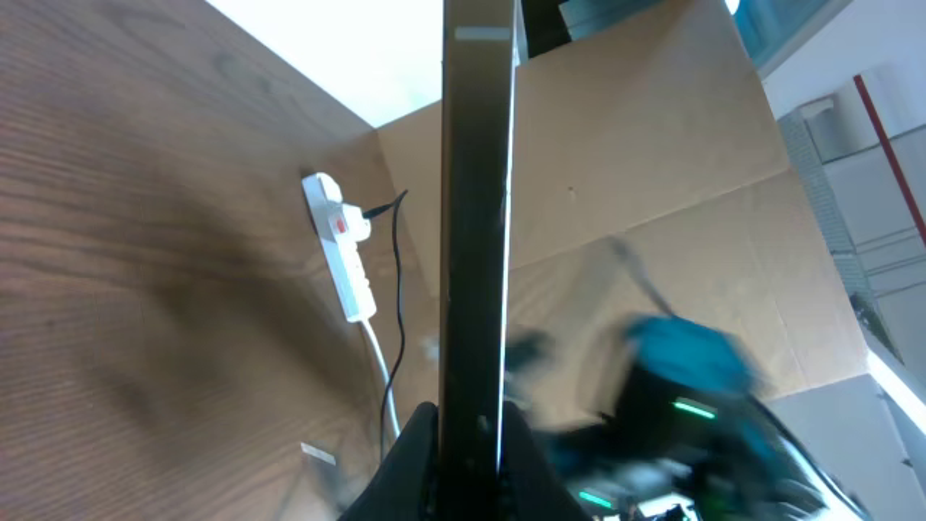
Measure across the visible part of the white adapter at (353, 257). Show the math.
True span ≈ 20.2 cm
Edge pixels: (326, 174), (372, 314)
Apparent span = sqrt((372 - 326)^2 + (314 - 174)^2) = 147 px
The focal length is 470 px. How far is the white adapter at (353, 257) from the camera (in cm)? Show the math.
Distance = focal length * true span / apparent span = 470 * 20.2 / 147 = 64.6 cm
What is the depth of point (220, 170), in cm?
47.0
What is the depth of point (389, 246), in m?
0.89
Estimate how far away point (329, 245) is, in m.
0.62
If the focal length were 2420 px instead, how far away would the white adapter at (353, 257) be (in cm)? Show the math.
Distance = focal length * true span / apparent span = 2420 * 20.2 / 147 = 332.5 cm
